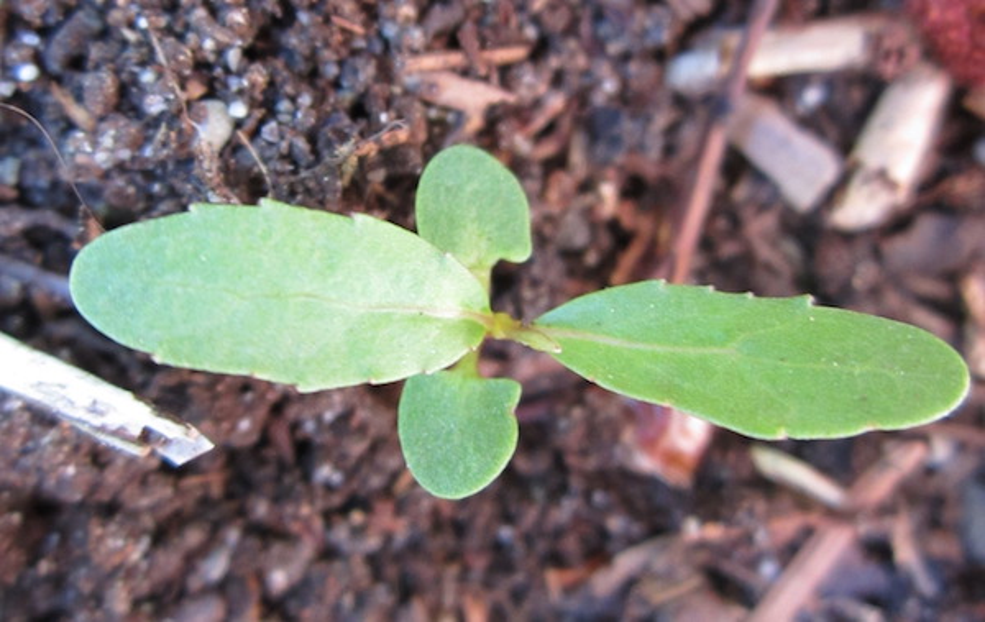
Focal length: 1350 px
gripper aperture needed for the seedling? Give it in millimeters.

16 millimeters

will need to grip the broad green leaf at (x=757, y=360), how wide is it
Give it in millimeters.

7 millimeters

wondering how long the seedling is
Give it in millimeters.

45 millimeters

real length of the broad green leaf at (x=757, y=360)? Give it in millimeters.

22 millimeters

